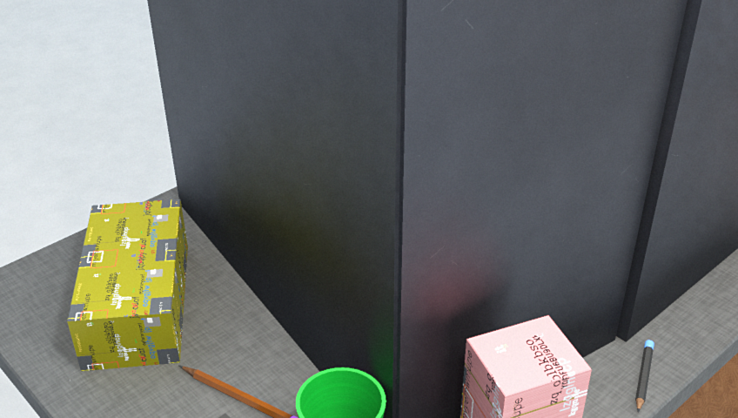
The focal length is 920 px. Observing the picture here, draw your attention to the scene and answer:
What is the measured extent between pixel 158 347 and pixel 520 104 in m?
0.415

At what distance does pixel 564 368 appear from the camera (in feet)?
2.228

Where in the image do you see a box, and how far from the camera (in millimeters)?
(130,286), 845 millimeters

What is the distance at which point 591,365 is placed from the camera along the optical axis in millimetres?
850

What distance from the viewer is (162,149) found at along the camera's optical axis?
8.809 feet

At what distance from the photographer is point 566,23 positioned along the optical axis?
61.0 centimetres

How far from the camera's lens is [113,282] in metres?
0.850

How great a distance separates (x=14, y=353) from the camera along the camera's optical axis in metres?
0.868

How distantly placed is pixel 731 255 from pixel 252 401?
52.8 cm

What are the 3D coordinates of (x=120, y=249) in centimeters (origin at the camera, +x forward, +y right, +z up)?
(88.9, -24.0, -3.9)

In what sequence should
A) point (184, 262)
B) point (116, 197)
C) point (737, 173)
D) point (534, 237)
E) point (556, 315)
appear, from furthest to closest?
point (116, 197) → point (184, 262) → point (737, 173) → point (556, 315) → point (534, 237)

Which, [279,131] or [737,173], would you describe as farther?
[737,173]

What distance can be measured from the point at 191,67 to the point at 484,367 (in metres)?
0.397

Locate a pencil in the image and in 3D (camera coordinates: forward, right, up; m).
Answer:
(644, 374), at (0.831, 0.248, -0.149)

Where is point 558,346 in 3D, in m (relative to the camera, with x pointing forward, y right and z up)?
(0.698, 0.143, -0.104)

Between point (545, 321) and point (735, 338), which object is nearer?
point (545, 321)

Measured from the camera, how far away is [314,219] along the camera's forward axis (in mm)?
736

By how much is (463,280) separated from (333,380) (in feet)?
0.467

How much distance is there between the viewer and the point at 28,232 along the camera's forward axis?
7.779ft
